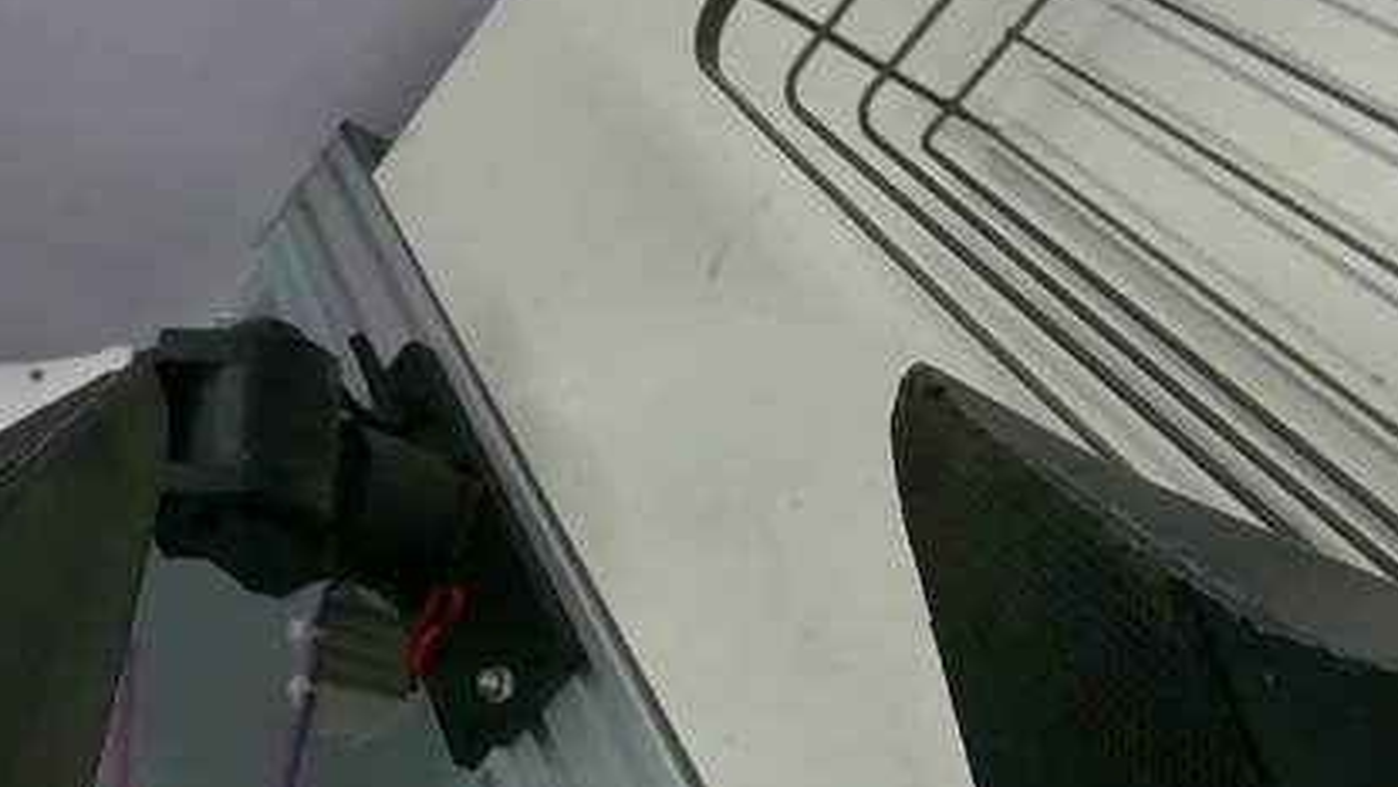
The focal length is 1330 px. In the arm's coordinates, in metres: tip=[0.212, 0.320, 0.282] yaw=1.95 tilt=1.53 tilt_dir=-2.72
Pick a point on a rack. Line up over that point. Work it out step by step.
Rack: at (1176, 55)
Spot straight below the gripper: (1364, 770)
Offset right in the image ≈ 0.017 m, after correcting for the viewing angle (in raw pixels, the point is left of the landing spot)
Offset up in the image ≈ 0.203 m
Image right, in the arm's axes = (cos(yaw), sin(yaw)) = (cos(1.95), sin(1.95)) = (-0.370, 0.929)
Image up, in the arm's axes = (-sin(yaw), cos(yaw)) = (-0.929, -0.370)
Move = offset right × image right + offset up × image up = 0.017 × (-0.370, 0.929) + 0.203 × (-0.929, -0.370) = (-0.195, -0.059) m
New position = tip + move = (0.212, 0.320) + (-0.195, -0.059) = (0.017, 0.261) m
Distance to move = √((-0.195)² + (-0.059)²) = 0.204 m
Lined up before the move (within 0.02 m)? 0.204 ≥ 0.02, so no
